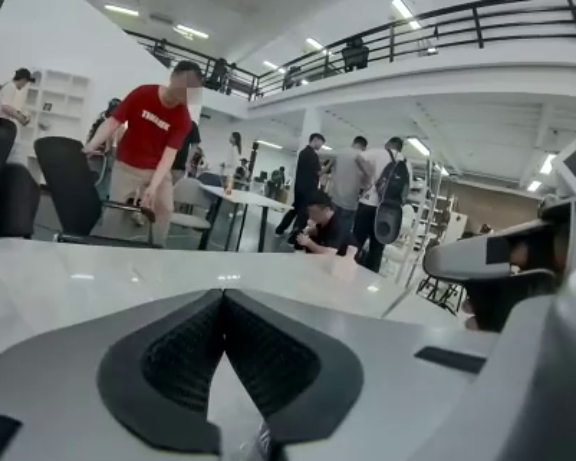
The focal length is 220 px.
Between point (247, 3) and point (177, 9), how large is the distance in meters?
2.020

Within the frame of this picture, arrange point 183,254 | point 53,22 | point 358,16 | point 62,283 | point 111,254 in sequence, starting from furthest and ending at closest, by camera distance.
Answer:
point 358,16 > point 53,22 > point 183,254 > point 111,254 > point 62,283

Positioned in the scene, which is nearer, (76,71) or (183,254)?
(183,254)

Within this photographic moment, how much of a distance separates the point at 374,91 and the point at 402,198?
131.1cm

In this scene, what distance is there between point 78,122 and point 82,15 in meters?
1.561

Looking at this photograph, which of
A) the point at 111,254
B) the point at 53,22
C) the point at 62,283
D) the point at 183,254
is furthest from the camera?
the point at 53,22

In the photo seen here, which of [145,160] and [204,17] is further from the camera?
[204,17]

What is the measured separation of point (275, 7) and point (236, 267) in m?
5.978

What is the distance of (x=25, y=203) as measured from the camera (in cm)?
45.6

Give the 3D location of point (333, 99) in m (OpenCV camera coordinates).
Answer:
(0.705, -1.714, 2.656)

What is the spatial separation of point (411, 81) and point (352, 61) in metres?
1.255

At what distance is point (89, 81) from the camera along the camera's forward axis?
1511 millimetres

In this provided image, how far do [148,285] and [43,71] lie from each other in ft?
10.840

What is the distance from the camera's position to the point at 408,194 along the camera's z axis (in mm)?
1960

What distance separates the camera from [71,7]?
88.8 centimetres

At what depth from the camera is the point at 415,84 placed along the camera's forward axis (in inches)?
73.68

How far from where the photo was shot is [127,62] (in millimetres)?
1725

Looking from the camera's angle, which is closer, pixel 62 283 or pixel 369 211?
pixel 62 283

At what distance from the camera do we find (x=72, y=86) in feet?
4.577

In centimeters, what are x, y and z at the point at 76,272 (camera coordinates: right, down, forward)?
(-36.0, 9.7, 27.3)

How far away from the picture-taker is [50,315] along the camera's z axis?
7.04 inches

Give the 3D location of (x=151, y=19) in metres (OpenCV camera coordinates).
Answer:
(-3.556, -6.030, 3.488)

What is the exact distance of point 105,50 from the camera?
1474mm
